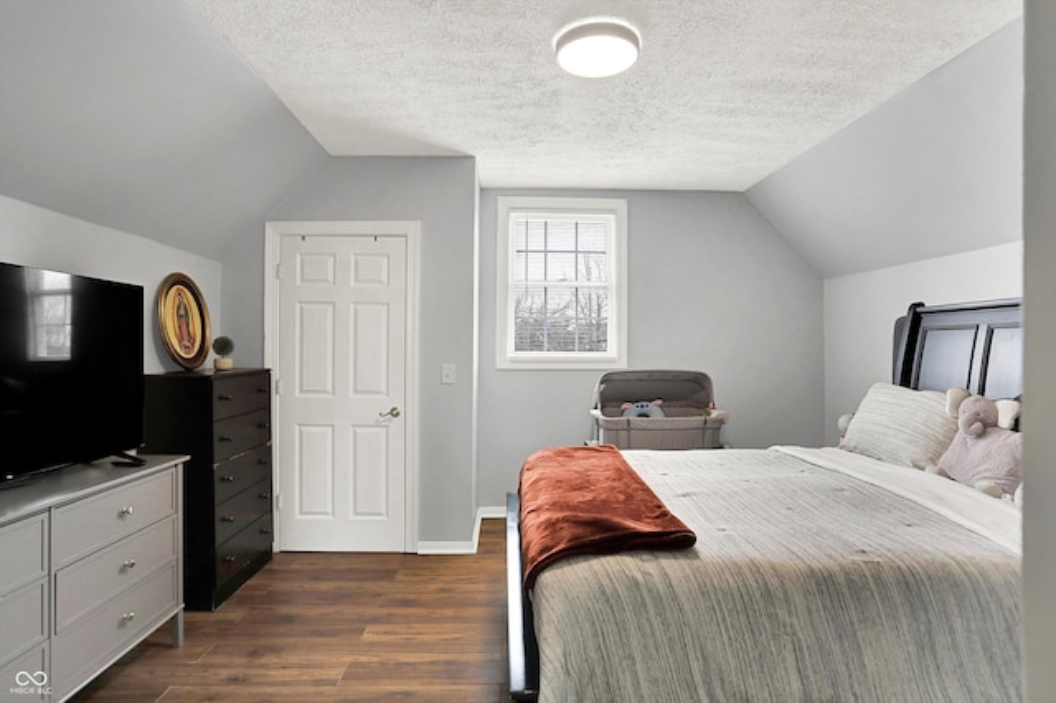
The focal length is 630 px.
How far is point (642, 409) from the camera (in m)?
4.141
